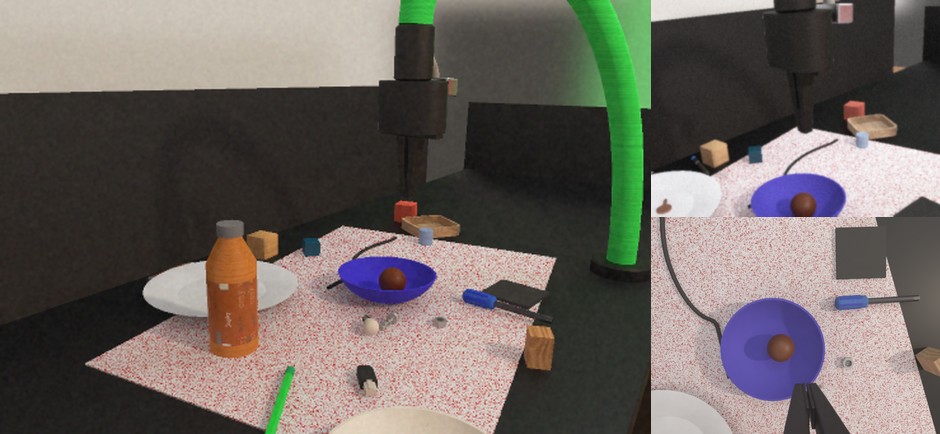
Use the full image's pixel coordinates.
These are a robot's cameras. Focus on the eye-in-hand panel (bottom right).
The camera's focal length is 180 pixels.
Input: Required end-effector translation to the ball at (x=780, y=348)?
A. left: 2.4 cm / up: 0.8 cm / forward: 11.1 cm
B. right: 2.4 cm / up: 0.8 cm / forward: 11.1 cm
Output: A
Input: Required end-effector translation to the screwdriver at (x=864, y=301)?
A. right: 9.6 cm / down: 7.0 cm / forward: 13.6 cm
B. left: 9.6 cm / up: 7.0 cm / forward: 13.6 cm
C. right: 9.6 cm / up: 7.0 cm / forward: 13.6 cm
D. left: 9.6 cm / down: 7.0 cm / forward: 13.6 cm
Output: C
Input: Straight-line distance, gripper fingertips to the block at (x=930, y=360)?
A. 46.4 cm
B. 22.5 cm
C. 95.5 cm
Output: B
